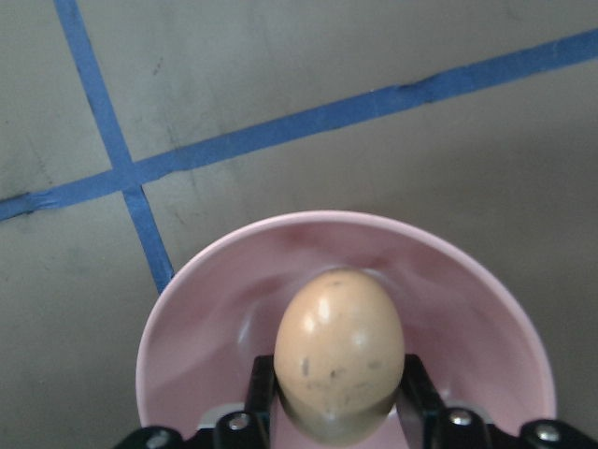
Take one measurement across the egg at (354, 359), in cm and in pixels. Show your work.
Physical size ≈ 4.1 cm
Edge pixels: (274, 345), (402, 368)
Size in pixels = √((402 − 274)² + (368 − 345)²) = 130 px
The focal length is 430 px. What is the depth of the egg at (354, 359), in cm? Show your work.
Distance from the camera = focal length × physical size / size in pixels = 430 × 4.1 / 130 = 13.6 cm
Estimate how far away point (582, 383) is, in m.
0.178
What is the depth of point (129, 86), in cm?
18.3
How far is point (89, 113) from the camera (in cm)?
18.8
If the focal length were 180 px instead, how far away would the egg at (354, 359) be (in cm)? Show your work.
Distance from the camera = focal length × physical size / size in pixels = 180 × 4.1 / 130 = 5.7 cm
